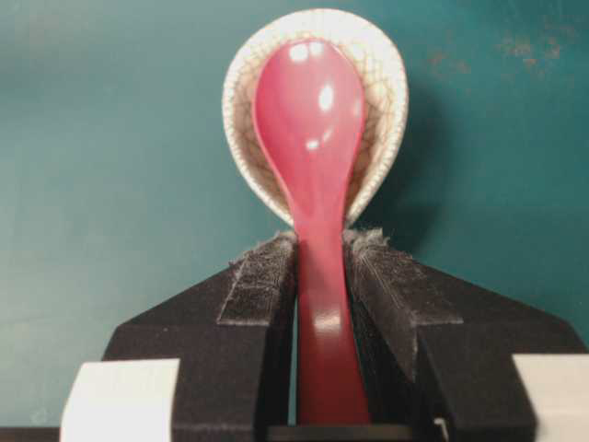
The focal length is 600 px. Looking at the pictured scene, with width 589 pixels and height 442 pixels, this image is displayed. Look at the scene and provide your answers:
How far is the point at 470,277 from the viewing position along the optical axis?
0.623 feet

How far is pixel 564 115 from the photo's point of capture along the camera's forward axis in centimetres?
21.2

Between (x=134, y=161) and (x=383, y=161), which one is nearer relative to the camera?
(x=383, y=161)

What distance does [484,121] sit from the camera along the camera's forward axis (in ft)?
0.711

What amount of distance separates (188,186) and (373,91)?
7.6cm

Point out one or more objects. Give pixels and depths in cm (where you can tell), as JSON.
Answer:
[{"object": "handle", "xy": [321, 304]}, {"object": "scoop", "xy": [307, 120], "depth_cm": 19.5}]

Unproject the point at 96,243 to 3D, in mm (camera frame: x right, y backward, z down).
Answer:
(-71, -218, 5)

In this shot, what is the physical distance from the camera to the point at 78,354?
199 millimetres

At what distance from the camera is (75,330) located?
0.203 metres

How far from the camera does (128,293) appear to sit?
207mm

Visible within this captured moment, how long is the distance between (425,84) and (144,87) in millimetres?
115

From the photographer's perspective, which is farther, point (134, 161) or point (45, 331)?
point (134, 161)

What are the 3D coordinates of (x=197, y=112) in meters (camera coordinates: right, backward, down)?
(-0.038, -0.240, -0.047)

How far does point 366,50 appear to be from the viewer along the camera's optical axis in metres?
0.209

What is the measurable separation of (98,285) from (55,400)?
0.040 meters

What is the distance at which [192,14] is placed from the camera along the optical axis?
0.267m

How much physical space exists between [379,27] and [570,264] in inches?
4.81
